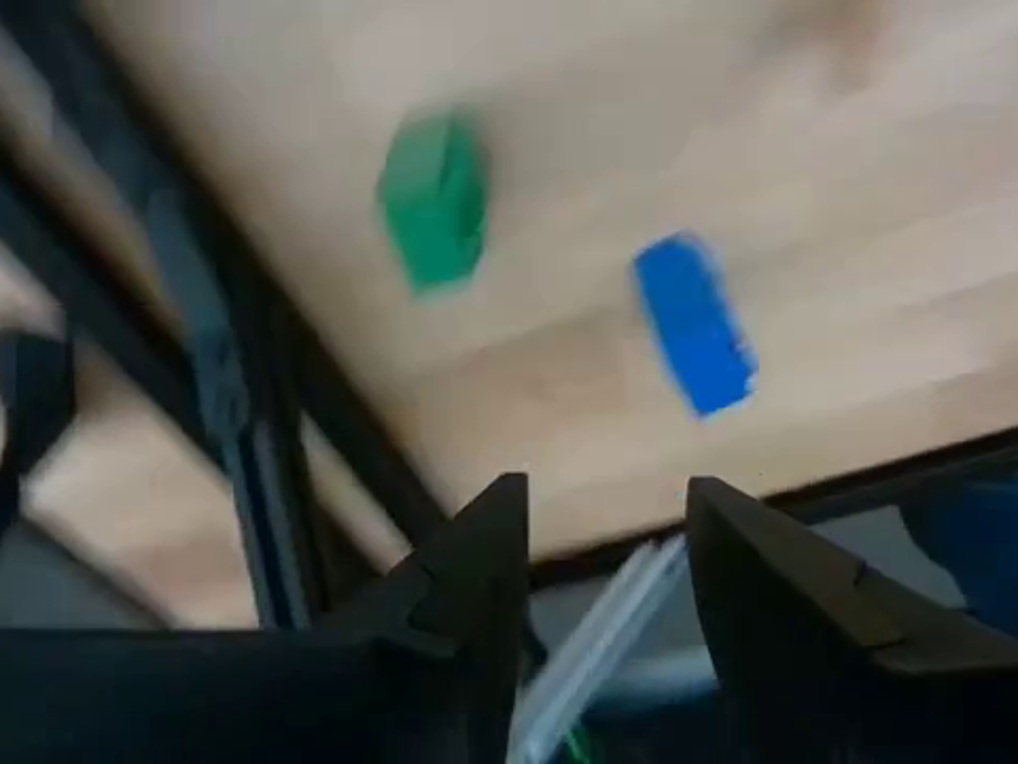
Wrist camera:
Which side of the blue block at (x=694, y=321) needs a block so the green block at (x=433, y=200) can't slide sideways into it, right or left, from the camera's view?
left
If the arm slides the blue block at (x=694, y=321) to the left in the image, does that move it away from or toward the green block at (x=433, y=200)?
toward
In image coordinates where y increases downward, which object has the bigger y value: the green block at (x=433, y=200) or the blue block at (x=694, y=321)?
the blue block
